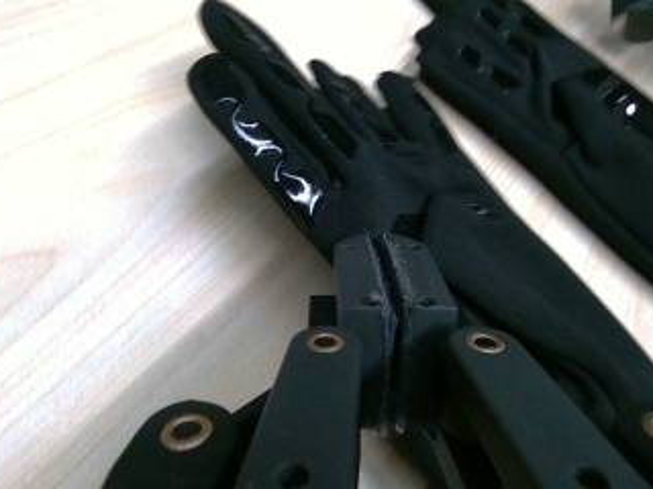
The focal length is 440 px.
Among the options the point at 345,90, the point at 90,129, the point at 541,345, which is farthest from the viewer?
the point at 345,90

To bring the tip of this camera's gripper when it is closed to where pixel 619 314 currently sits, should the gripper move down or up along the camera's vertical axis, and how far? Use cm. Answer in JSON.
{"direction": "down", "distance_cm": 1.9}

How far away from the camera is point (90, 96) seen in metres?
0.151

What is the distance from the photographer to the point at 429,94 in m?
0.195

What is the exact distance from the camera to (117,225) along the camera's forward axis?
134 mm

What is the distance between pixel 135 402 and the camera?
0.114 metres

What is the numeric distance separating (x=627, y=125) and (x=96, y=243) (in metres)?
0.225

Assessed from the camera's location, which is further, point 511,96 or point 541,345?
point 511,96

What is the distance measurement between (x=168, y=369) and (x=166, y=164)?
2.63 inches

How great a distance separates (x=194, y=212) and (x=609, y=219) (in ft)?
0.530

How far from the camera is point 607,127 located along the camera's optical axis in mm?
191

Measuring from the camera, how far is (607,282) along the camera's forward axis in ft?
0.562

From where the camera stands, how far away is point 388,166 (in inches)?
6.28

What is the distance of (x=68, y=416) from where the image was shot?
10.9 cm

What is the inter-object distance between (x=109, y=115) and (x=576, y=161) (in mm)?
182

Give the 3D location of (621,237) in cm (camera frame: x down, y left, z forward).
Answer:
(-0.3, -12.0, 17.6)

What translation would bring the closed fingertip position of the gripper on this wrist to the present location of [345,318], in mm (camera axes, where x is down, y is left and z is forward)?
(6, 9, -33)

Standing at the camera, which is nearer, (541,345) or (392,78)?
(541,345)

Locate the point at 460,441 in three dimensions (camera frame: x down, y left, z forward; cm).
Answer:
(3.2, -2.2, 7.1)

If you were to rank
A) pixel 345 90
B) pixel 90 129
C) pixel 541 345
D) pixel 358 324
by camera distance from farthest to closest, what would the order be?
pixel 345 90 → pixel 90 129 → pixel 541 345 → pixel 358 324

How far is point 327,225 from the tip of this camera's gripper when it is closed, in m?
0.019

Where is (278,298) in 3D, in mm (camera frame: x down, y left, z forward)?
(17, 14, 136)

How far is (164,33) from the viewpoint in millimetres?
173

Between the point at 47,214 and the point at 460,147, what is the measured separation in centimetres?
14.8

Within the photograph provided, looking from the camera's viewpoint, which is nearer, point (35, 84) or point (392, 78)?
point (35, 84)

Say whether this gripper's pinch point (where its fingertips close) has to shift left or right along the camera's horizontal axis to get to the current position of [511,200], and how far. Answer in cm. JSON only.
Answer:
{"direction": "right", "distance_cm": 6.3}
